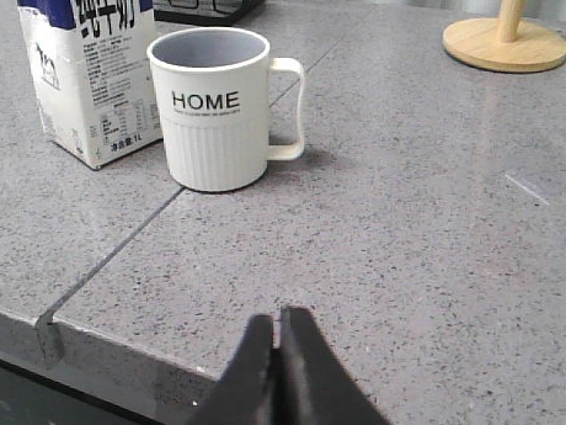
Depth to the cup located at column 212, row 109, please.
=> 15.6 in
Quick one: depth of the surface at column 496, row 41?
=> 25.1 in
Estimate depth: the surface at column 556, row 0.
=> 29.2 in
Work out how far the grey speckled bench located at column 476, row 256 is from the camera's viewpoint.
=> 14.9 in
What's the depth of the surface at column 84, row 400 in this frame?
=> 15.3 in
Looking at this photo, is the surface at column 386, row 148 or the surface at column 310, row 286 farther from where the picture was taken?
=> The surface at column 386, row 148
Distance of the surface at column 202, row 327 from camera < 7 in? Yes or no?
=> No
